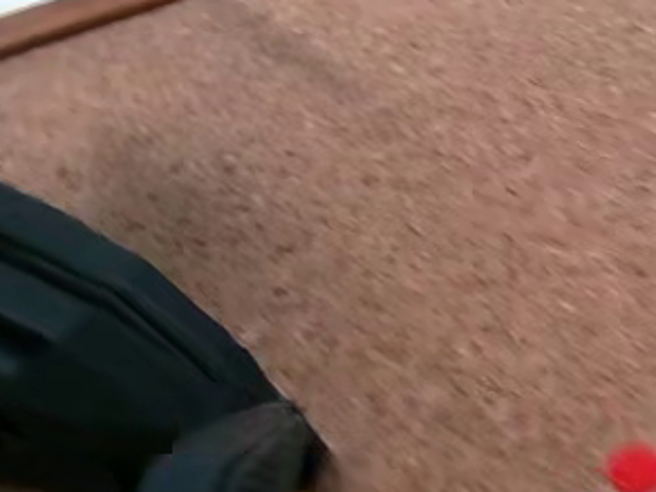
The surface at 21,157 is farther from the camera than the surface at 70,486 by 7.6 cm.
The surface at 453,343 lies at a distance from the surface at 21,157 of about 10.3 cm.
Seen from the camera, the surface at 419,338 lies at a depth of 12.7 cm.
